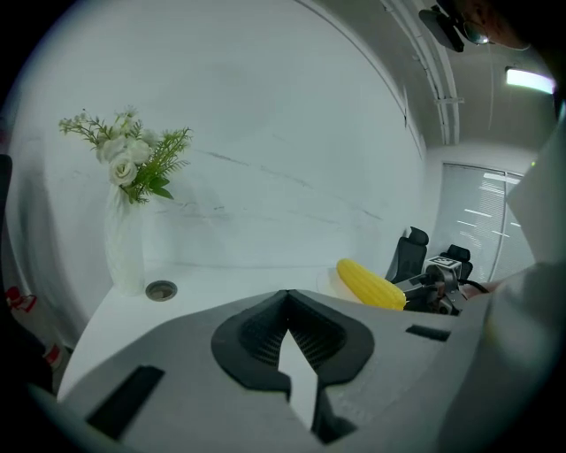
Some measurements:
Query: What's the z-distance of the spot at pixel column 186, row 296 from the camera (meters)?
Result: 0.23 m
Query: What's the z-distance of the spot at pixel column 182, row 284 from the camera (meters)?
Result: 0.26 m
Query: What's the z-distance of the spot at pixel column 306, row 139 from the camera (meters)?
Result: 0.42 m
